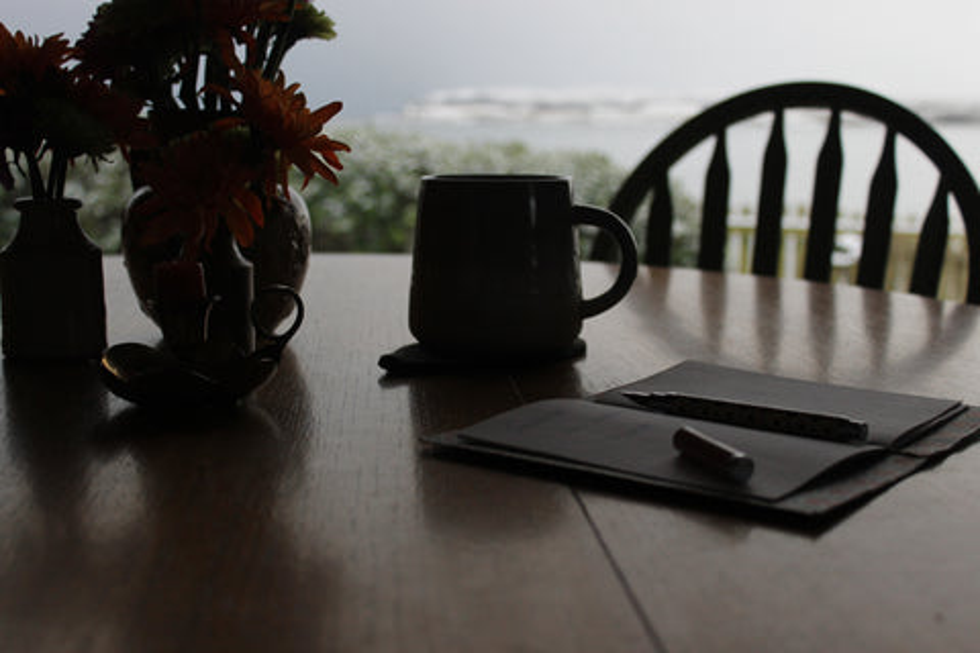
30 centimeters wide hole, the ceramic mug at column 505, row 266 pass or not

Yes.

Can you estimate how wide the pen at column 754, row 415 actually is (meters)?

It's about 0.010 meters across.

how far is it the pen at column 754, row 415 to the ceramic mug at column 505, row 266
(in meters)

roughly 0.186 meters

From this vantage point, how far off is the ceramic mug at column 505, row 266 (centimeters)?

That's 91.7 centimeters.

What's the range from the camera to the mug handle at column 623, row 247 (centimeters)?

About 96.0 centimeters.

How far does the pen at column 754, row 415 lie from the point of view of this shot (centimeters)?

80.2 centimeters from the camera.

